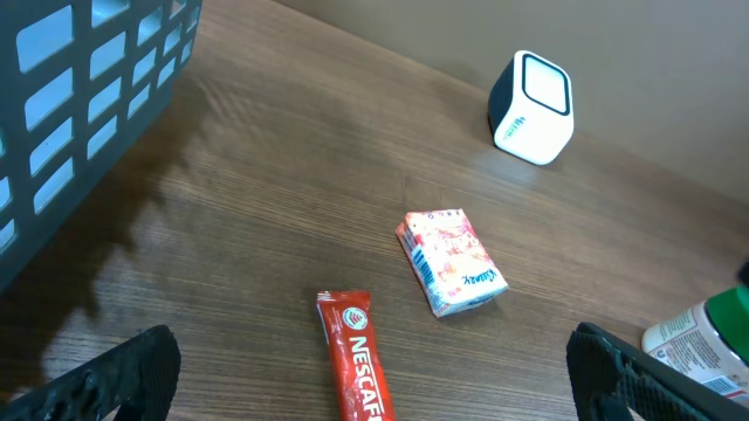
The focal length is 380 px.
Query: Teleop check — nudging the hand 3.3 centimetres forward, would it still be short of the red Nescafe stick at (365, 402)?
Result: Yes
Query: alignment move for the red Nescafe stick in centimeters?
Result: 0.4 left, 9.6 down
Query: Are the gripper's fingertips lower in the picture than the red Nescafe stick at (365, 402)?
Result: No
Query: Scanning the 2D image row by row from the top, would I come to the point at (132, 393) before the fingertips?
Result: No
